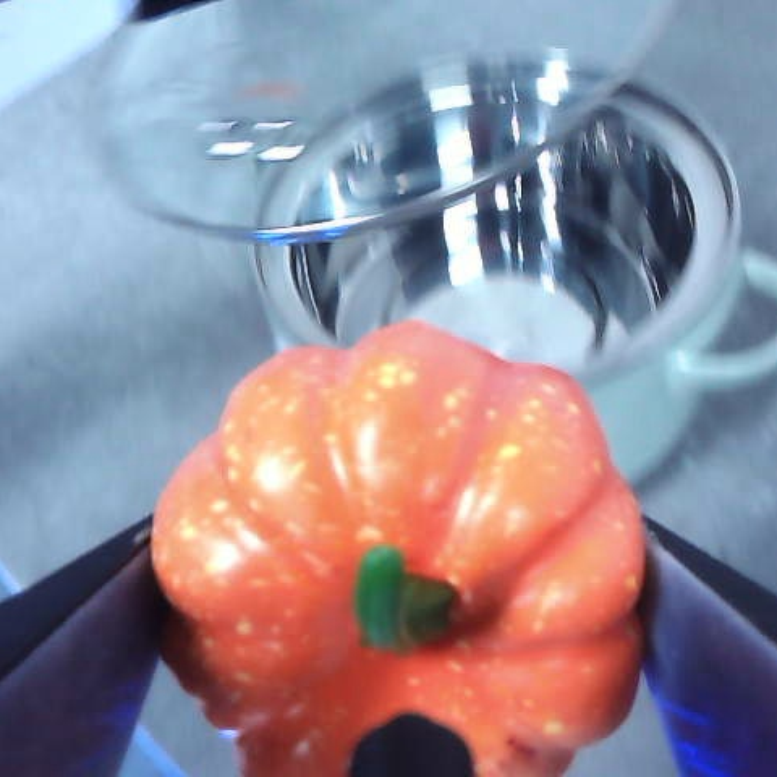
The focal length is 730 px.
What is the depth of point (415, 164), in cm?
45.0
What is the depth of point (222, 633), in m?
0.092
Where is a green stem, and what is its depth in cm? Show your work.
Location: (403, 607)
Edges: (356, 591), (449, 611)
Apparent span = √((449 - 356)² + (611 - 591)²) = 95 px
Physical span ≈ 1.2 cm
Depth = focal length × physical span / apparent span = 730 × 1.2 / 95 = 9.2 cm
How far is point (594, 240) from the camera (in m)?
0.461
